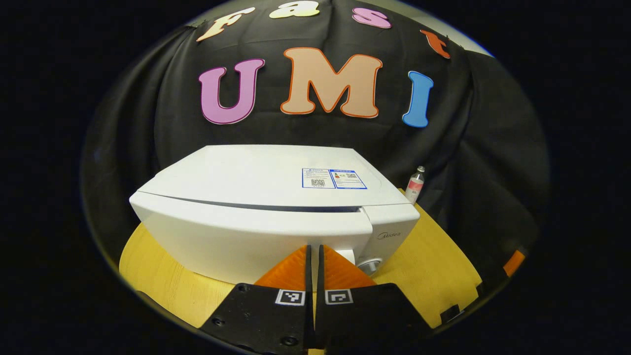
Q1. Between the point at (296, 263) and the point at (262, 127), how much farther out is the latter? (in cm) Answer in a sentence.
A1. How much farther the point at (262, 127) is than the point at (296, 263) from the camera: 41.4 centimeters.

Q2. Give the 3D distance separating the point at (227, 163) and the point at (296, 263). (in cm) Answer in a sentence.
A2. The real-world distance between the point at (227, 163) and the point at (296, 263) is approximately 20.2 centimeters.

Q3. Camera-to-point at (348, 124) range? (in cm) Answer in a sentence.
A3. From the lens, the point at (348, 124) is about 50.5 centimeters away.

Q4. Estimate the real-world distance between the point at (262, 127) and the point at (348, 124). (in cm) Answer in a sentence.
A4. Taking depth into account, the point at (262, 127) and the point at (348, 124) are 30.7 centimeters apart.

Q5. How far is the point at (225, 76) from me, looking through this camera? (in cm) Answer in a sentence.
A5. Measured from the camera, the point at (225, 76) is 40.6 centimeters away.

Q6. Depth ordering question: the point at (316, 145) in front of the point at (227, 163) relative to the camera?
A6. No.

